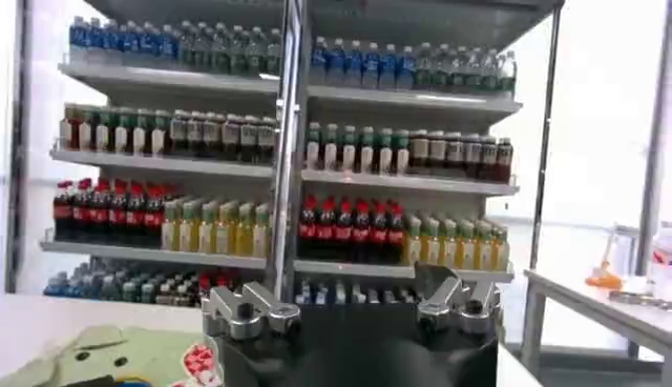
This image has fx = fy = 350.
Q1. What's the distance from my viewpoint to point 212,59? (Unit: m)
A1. 1.430 m, roughly.

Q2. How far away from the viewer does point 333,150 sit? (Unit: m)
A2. Depth: 1.424 m.

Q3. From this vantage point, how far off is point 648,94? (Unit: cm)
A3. That's 205.4 cm.

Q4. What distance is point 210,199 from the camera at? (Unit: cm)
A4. Roughly 159.3 cm from the viewpoint.

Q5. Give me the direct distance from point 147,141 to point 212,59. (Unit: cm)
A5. Best guess: 42.9 cm.

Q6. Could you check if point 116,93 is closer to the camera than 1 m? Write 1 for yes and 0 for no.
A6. 0

